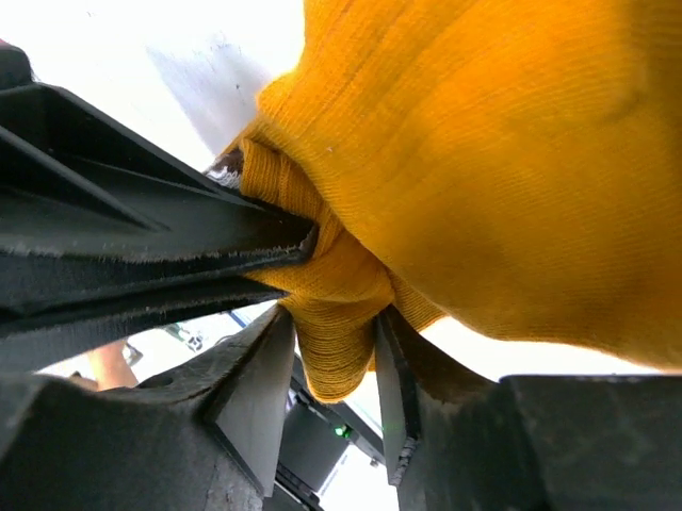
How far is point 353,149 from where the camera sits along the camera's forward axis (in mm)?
79

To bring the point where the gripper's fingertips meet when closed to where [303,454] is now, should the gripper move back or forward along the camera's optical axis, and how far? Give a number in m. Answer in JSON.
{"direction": "forward", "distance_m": 0.197}

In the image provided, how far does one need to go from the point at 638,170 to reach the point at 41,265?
0.331 ft

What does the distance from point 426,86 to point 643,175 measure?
1.37 inches

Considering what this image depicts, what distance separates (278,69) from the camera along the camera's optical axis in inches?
3.88

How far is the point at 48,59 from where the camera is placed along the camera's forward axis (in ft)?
0.601

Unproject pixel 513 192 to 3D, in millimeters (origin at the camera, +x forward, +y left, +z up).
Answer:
(73, -29, 11)

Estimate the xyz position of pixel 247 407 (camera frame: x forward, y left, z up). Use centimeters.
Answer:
(8.6, 2.1, -3.2)

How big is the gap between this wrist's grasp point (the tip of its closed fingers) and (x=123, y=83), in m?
0.115

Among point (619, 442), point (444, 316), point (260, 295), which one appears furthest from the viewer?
point (444, 316)

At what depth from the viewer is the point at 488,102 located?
6.3 centimetres

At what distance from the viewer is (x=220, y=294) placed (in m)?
0.101

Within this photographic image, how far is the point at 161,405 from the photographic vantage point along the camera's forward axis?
0.049m

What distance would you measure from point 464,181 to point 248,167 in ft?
0.178

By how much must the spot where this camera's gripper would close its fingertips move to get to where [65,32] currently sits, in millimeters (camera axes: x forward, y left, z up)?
(3, 99, 100)

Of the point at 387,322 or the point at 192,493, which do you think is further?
the point at 387,322

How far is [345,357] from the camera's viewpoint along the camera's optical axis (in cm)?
13.1

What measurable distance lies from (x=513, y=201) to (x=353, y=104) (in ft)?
0.108

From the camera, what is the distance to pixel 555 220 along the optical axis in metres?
0.072

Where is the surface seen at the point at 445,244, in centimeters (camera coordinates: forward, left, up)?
(9.2, -2.1, 0.2)

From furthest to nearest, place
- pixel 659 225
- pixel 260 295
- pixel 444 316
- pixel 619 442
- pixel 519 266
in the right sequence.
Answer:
pixel 444 316
pixel 260 295
pixel 519 266
pixel 659 225
pixel 619 442

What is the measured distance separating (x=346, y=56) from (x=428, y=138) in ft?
0.065

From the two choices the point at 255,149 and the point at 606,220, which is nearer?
the point at 606,220

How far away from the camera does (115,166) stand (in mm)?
110

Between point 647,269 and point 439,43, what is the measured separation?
0.166ft

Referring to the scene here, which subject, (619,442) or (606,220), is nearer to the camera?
(619,442)

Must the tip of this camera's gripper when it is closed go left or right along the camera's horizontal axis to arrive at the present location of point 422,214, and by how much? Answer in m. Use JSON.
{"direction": "right", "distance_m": 0.021}
